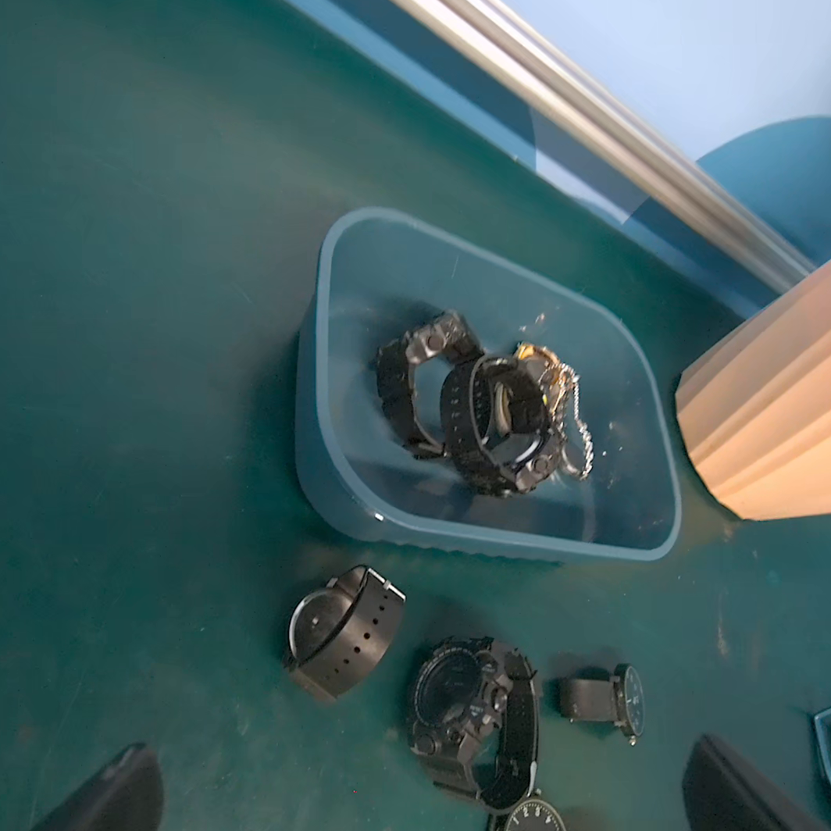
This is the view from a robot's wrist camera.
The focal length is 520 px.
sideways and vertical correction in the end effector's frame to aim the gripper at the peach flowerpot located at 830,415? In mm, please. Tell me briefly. You'd move 285 mm to the right and 66 mm down.
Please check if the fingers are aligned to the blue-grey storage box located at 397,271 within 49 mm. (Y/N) Y
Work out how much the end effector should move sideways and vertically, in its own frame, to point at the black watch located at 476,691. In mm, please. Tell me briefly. Go 22 mm to the right and 110 mm down.
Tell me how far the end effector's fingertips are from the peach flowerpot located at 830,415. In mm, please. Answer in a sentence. Distance from the claw tips to the peach flowerpot located at 830,415 is estimated at 399 mm.
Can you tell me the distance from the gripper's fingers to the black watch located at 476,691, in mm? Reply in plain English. Straight-line range from the fingertips to the black watch located at 476,691: 147 mm.
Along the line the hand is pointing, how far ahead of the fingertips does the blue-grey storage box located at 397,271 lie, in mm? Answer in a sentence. Along the tool axis, the blue-grey storage box located at 397,271 sits beyond the tool tip by 239 mm.
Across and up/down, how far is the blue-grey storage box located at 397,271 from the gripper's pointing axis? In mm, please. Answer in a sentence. The gripper should go 15 mm to the left and 31 mm up.
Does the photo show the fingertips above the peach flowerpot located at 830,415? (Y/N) N.
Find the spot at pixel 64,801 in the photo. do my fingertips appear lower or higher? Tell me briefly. In the photo, the fingertips appear higher than the spot at pixel 64,801.
